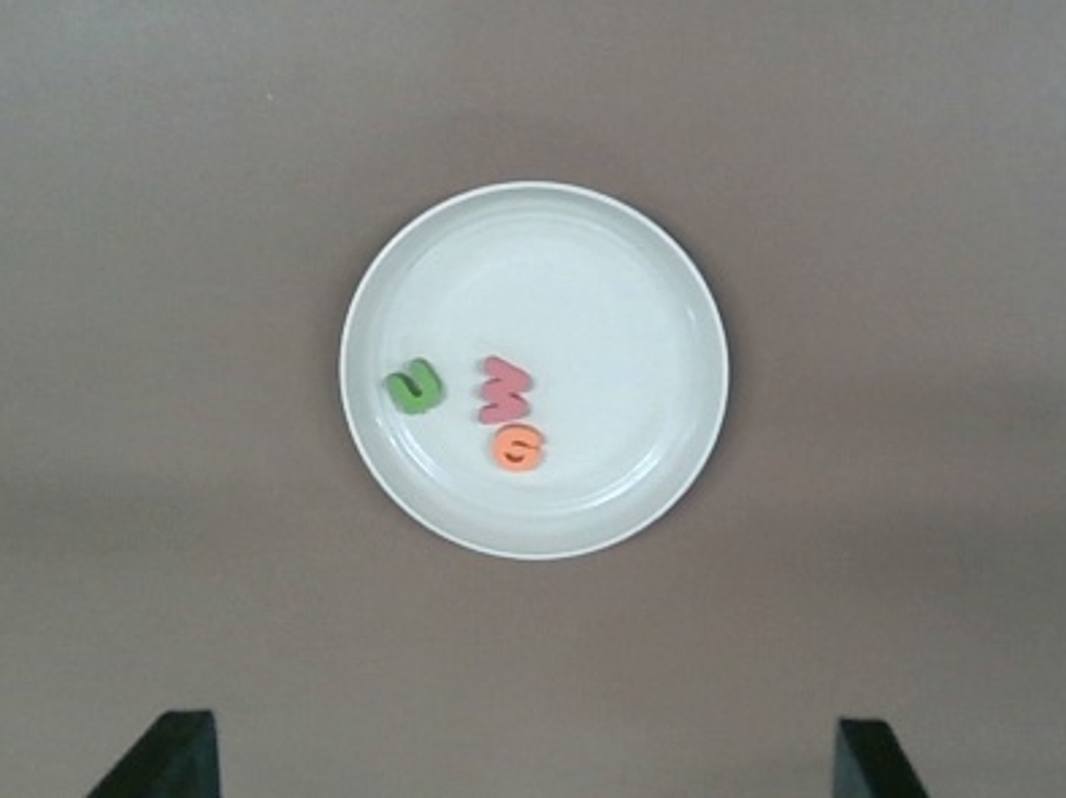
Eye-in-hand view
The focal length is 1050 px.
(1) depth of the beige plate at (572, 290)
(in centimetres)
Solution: 55
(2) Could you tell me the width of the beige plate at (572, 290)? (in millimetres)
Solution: 201
